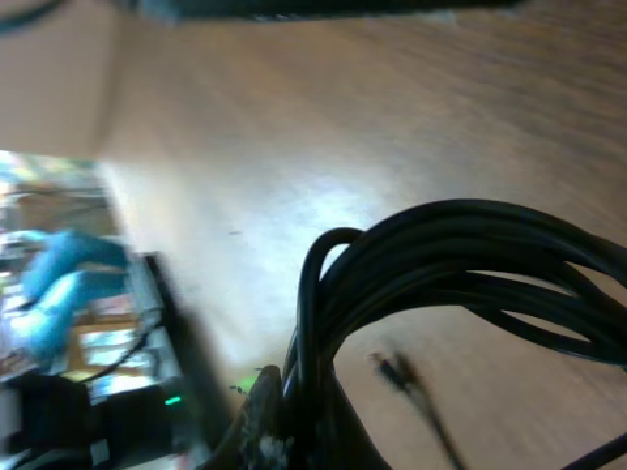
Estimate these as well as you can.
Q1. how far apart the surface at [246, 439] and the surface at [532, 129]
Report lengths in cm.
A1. The straight-line distance between the surface at [246, 439] and the surface at [532, 129] is 16.4cm.

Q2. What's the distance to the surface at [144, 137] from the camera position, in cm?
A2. In this image, the depth of the surface at [144, 137] is roughly 54.1cm.

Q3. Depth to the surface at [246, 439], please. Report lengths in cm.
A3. The surface at [246, 439] sits 6.2cm from the camera.

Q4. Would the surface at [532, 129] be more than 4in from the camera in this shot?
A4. Yep

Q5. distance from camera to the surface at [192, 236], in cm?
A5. The depth of the surface at [192, 236] is 42.5cm.

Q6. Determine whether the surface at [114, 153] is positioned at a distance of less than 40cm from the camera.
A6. Nope

